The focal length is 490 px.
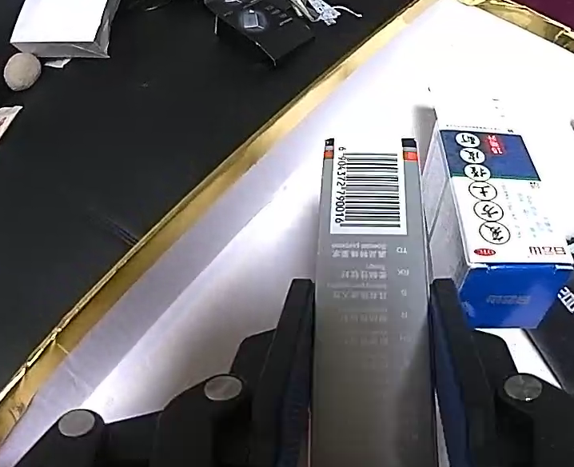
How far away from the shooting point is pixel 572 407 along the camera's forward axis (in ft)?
0.229

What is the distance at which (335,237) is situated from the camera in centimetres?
12.4

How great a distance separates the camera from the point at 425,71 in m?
0.225

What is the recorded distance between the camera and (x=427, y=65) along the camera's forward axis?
22.6 cm

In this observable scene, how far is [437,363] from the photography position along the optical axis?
10.2 cm

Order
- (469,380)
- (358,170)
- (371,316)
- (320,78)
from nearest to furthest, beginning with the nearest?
(469,380)
(371,316)
(358,170)
(320,78)

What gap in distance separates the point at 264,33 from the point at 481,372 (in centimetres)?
75.5

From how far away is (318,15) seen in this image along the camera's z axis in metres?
0.833

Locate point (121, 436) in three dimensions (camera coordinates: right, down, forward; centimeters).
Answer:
(-3.0, 3.6, 7.9)

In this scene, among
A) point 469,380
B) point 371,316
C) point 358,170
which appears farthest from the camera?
point 358,170

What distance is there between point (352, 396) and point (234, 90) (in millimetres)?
680

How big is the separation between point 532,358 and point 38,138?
733 millimetres

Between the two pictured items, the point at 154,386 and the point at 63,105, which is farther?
the point at 63,105

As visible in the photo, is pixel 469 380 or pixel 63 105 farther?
pixel 63 105

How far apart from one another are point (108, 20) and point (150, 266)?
2.424ft

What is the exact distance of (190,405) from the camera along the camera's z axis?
0.083 meters

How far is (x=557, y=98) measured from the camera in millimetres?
227

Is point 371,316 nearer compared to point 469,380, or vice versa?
point 469,380

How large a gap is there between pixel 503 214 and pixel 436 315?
57mm

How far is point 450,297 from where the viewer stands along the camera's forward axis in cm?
10.8

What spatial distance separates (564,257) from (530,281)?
0.012 m

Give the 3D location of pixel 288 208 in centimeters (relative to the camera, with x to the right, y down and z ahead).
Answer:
(0.1, -1.0, 19.1)

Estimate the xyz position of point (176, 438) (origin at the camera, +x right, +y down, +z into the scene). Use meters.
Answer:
(-0.019, 0.034, 0.075)
